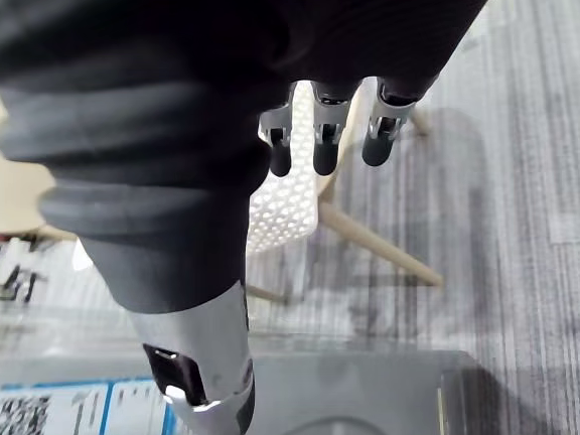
Which sits further from the lens, the spot at pixel (286, 415) or the spot at pixel (473, 12)?
spot at pixel (286, 415)
What is the distance between the camera and the spot at pixel (340, 425) in metres? Leave out the unit.
0.239
What's the z-distance of the spot at pixel (188, 348) from the camera in metres? Leave out the unit.
0.069
